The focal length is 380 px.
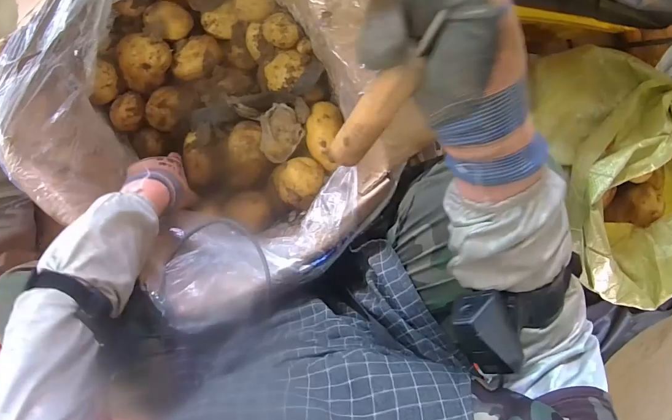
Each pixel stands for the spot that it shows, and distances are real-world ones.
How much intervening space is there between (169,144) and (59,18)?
285mm

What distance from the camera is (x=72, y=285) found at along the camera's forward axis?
0.841ft

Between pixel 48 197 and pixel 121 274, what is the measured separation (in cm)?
16.1

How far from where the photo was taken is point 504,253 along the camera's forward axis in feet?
0.702

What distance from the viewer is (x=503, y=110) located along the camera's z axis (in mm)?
163

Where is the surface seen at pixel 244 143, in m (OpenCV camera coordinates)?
(-0.137, -0.101, 0.554)

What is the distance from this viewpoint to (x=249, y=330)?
390 mm

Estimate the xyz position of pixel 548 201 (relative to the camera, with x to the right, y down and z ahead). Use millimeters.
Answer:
(126, -3, 197)

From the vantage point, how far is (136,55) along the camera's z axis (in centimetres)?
49.9

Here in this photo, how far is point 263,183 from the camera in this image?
568mm

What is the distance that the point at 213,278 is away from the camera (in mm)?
384

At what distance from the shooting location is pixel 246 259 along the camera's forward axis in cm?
40.5

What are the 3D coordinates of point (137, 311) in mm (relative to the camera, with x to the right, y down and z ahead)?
(-226, 123, 388)

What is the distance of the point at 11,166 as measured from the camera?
0.324m
